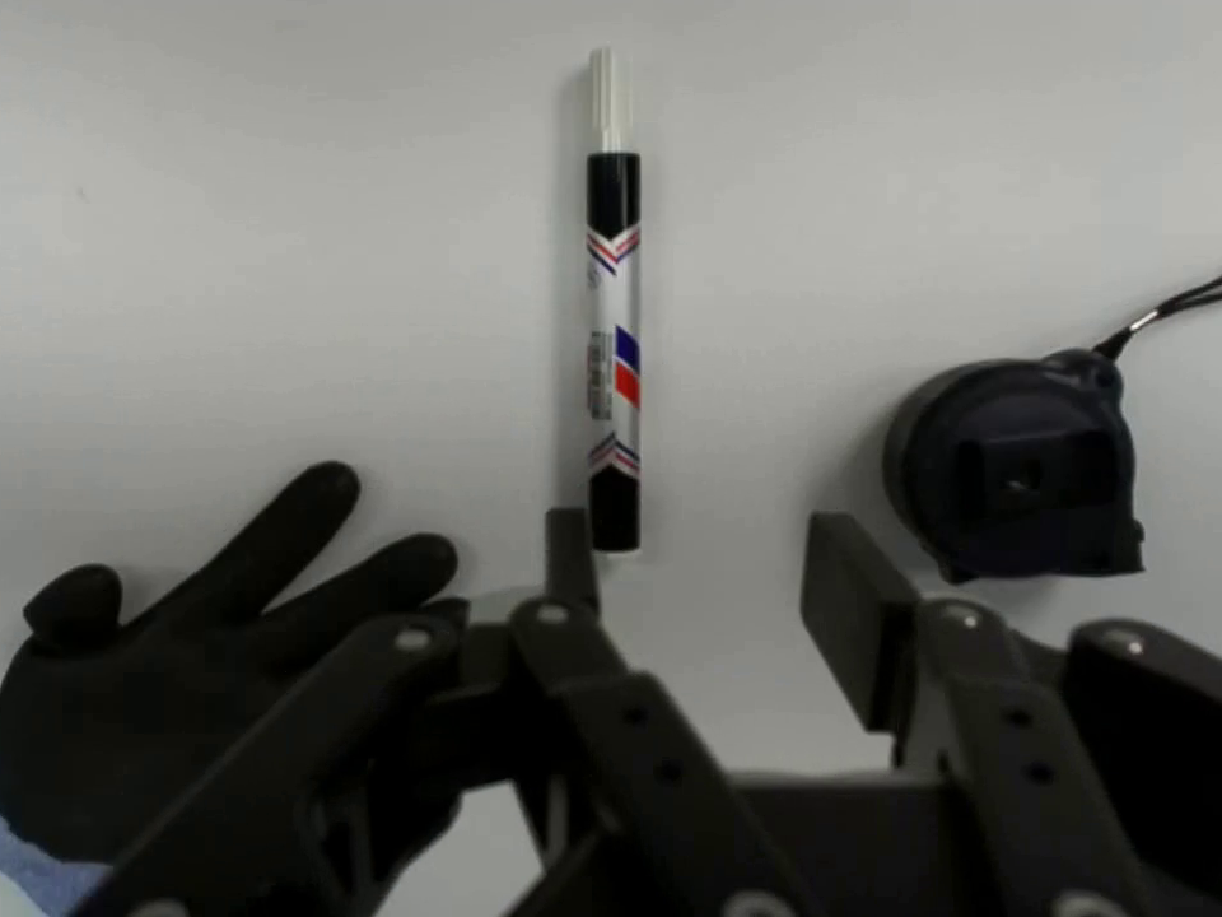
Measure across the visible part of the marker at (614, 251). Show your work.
Real span ≈ 14.0 cm
Opposite edges: (614, 59), (614, 553)
Span in pixels = 553 - 59 = 494 px
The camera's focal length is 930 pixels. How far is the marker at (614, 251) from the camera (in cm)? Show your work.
Depth = focal length * real span / span in pixels = 930 * 14.0 / 494 = 26.4 cm
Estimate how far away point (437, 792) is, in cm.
11.8
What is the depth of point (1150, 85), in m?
0.253
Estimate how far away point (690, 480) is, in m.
0.283
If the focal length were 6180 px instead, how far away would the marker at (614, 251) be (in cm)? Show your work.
Depth = focal length * real span / span in pixels = 6180 * 14.0 / 494 = 175.1 cm
